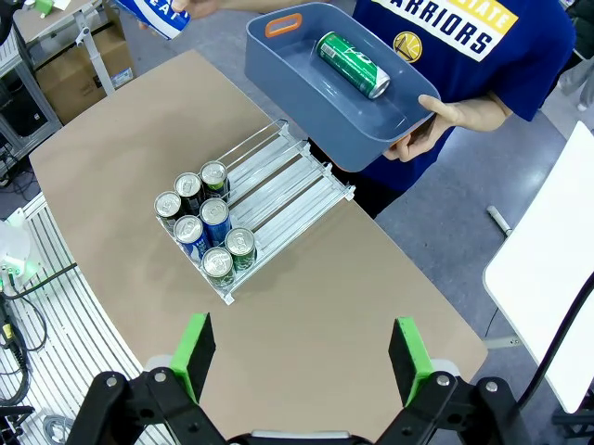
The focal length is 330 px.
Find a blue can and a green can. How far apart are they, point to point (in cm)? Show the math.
Blue can: pixel (213, 210), depth ≈ 57.2 cm
Green can: pixel (339, 53), depth ≈ 49.8 cm
Difference across the image ≈ 33.9 cm
Depth difference = 57.2 - 49.8 = 7.4 cm
Total distance = sqrt(difference across the image^2 + depth difference^2) = sqrt(33.9^2 + 7.4^2) = 34.7 cm
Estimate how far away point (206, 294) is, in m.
0.660
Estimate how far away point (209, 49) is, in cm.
201.2
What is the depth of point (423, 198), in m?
1.874
